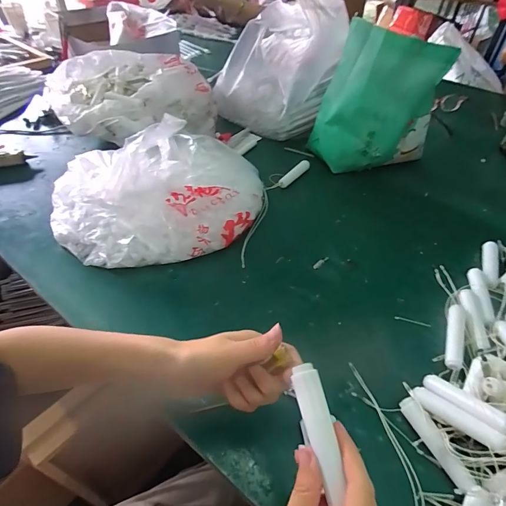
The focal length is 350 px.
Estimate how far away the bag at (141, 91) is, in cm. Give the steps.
Endpoints: (43, 97), (213, 97)
Real span ~ 34.7 cm
Apparent span = 213 - 43 = 170 px
Depth = focal length * real span / apparent span = 350 * 34.7 / 170 = 71.4 cm
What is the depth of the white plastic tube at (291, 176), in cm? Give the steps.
Endpoints: (279, 187), (309, 161)
Real span ~ 7.8 cm
Apparent span = sqrt((309 - 279)**2 + (187 - 161)**2) = 40 px
Depth = focal length * real span / apparent span = 350 * 7.8 / 40 = 68.2 cm
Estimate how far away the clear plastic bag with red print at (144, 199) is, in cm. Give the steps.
Endpoints: (52, 190), (263, 190)
Real span ~ 33.8 cm
Apparent span = 263 - 52 = 211 px
Depth = focal length * real span / apparent span = 350 * 33.8 / 211 = 56.1 cm
